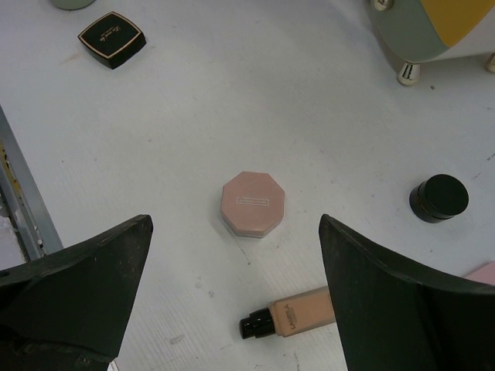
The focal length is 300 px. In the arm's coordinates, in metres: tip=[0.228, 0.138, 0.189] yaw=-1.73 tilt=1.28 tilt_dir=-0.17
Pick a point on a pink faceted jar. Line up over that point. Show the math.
Pink faceted jar: pixel (253, 202)
Where the gripper would land: (236, 271)
Error right in the picture ≈ 0.016 m
Error up in the picture ≈ 0.063 m
Picture right, in the arm's axes = (cos(yaw), sin(yaw)) = (cos(-1.73), sin(-1.73)) = (-0.159, -0.987)
Picture up, in the arm's axes = (-sin(yaw), cos(yaw)) = (0.987, -0.159)
Move = error right × picture right + error up × picture up = 0.016 × (-0.159, -0.987) + 0.063 × (0.987, -0.159) = (0.060, -0.026) m
New position = tip + move = (0.228, 0.138) + (0.060, -0.026) = (0.288, 0.112) m
Length of the move = √(0.060² + (-0.026)²) = 0.065 m
Already lined up (within 0.02 m)? 0.065 ≥ 0.02, so no
